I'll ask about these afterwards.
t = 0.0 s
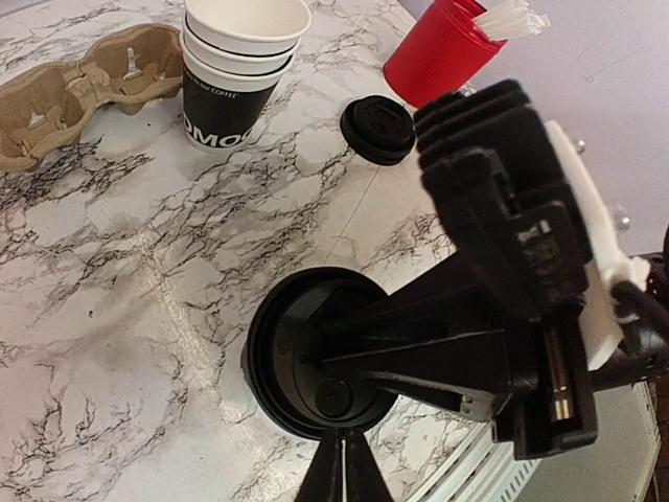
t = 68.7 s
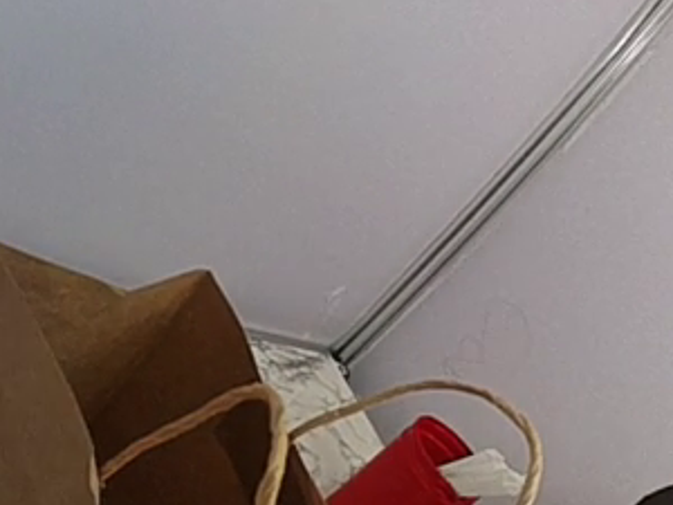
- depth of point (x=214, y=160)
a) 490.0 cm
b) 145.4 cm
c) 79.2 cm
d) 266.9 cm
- c) 79.2 cm
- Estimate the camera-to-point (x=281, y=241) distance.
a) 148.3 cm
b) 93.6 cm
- b) 93.6 cm
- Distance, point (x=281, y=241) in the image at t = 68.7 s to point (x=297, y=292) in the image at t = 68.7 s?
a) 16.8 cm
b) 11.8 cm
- b) 11.8 cm
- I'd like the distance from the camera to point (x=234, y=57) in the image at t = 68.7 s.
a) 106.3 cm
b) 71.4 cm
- b) 71.4 cm
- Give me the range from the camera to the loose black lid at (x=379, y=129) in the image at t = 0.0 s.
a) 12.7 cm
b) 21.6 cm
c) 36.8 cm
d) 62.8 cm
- c) 36.8 cm
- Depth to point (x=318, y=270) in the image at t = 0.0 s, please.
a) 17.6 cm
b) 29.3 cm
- a) 17.6 cm
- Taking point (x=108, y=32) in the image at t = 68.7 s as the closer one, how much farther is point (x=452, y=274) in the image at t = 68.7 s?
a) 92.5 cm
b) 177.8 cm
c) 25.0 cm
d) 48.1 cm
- d) 48.1 cm
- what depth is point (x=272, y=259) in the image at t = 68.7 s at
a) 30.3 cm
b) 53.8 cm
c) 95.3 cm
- c) 95.3 cm
